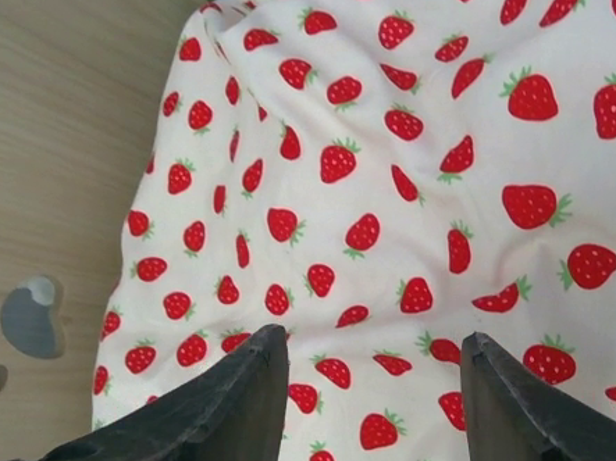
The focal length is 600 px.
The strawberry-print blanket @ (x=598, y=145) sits 9.9 centimeters from the gripper's fingertips.
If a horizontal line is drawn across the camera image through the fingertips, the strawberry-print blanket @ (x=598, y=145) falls above it.
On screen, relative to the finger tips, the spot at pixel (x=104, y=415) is lower.
